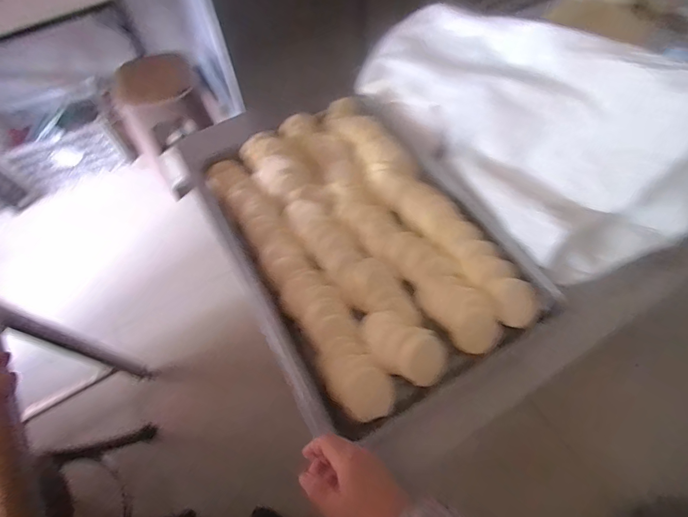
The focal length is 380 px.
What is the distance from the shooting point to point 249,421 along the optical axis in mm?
1416

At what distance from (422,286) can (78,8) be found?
162.9 centimetres

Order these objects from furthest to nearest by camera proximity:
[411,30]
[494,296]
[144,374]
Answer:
[144,374] → [411,30] → [494,296]

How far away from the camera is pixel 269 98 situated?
1573 millimetres

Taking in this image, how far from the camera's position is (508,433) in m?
1.384

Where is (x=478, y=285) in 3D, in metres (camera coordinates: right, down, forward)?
(0.201, 0.040, 0.567)

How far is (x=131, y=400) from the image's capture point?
1336 millimetres

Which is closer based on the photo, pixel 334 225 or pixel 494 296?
pixel 494 296

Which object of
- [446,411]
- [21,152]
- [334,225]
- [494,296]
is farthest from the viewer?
[21,152]

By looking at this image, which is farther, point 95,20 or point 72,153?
point 72,153

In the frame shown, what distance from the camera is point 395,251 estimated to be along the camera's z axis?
613 millimetres

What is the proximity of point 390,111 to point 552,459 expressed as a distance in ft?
4.220

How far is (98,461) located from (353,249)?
3.259 ft

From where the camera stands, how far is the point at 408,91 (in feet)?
2.419

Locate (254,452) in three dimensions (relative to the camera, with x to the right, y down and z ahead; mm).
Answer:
(-328, 707, 1387)

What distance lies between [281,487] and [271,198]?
1212 millimetres

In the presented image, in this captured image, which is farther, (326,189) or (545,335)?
(326,189)

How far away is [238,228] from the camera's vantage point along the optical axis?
65.3cm

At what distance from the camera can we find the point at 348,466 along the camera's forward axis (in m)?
0.383

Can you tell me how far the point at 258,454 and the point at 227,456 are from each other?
114 millimetres

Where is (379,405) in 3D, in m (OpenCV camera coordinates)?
(0.048, 0.198, 0.511)

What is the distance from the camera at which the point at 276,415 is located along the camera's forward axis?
57.62 inches

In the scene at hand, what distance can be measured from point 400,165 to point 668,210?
15.60 inches
